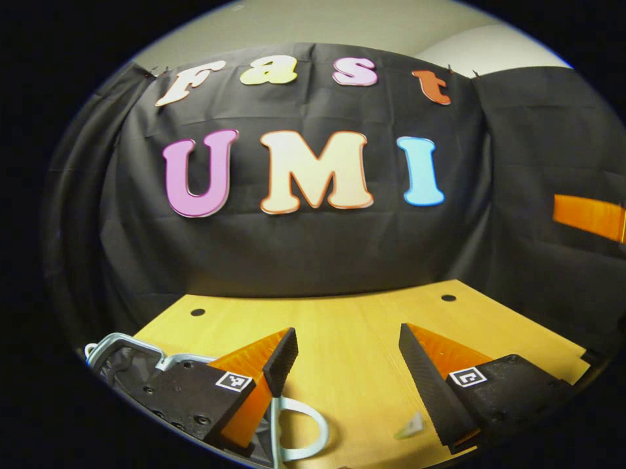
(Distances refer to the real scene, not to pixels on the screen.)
Q1. Please estimate how far pixel (285, 197) lies from pixel (394, 111).
A1. ~53.3 centimetres.

Q2. Estimate the distance between the camera and pixel (394, 111).
A2. ~59.9 centimetres.

Q3. depth from camera for pixel (449, 98)
A3. ~59.1 centimetres.

